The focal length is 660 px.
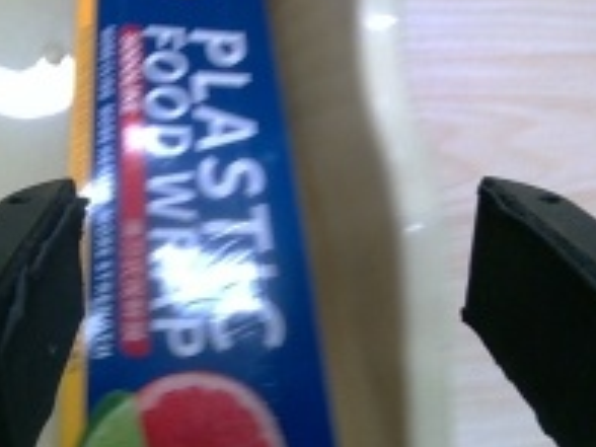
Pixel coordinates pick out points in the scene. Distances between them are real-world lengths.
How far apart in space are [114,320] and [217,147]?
4.7 cm

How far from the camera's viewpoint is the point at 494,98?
316 mm

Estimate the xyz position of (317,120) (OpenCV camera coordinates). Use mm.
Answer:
(4, -25, 157)

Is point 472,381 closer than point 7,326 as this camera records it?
No

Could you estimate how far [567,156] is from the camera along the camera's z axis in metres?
0.330

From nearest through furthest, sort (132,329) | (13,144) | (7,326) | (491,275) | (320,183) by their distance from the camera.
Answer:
(7,326)
(491,275)
(132,329)
(320,183)
(13,144)

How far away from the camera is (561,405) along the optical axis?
0.087 metres

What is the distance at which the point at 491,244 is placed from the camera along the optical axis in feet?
0.329

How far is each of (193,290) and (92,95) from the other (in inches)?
2.06

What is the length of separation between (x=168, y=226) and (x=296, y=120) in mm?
45

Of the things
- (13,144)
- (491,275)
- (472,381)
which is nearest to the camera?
(491,275)

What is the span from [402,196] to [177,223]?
48 millimetres

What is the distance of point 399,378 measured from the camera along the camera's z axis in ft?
0.440

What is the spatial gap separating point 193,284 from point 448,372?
54mm

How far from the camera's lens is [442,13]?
30.5 cm

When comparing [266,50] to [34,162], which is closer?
[266,50]

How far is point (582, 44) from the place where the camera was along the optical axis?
1.078 feet

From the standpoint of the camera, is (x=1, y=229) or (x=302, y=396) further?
(x=302, y=396)

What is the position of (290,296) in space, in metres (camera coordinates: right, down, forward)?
(-0.002, 0.015, 0.144)

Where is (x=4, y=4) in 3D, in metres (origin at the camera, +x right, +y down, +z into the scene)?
(-0.117, -0.087, 0.246)

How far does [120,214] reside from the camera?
5.49 inches

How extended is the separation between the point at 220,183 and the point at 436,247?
48 mm

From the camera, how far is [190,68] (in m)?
0.159
